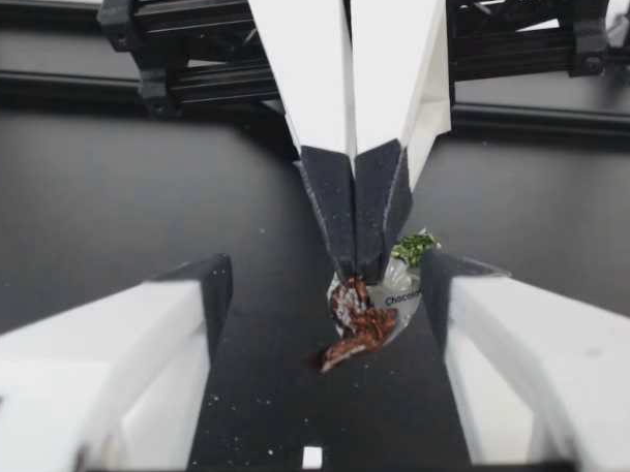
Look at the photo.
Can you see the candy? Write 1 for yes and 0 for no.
1
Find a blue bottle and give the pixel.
not in view
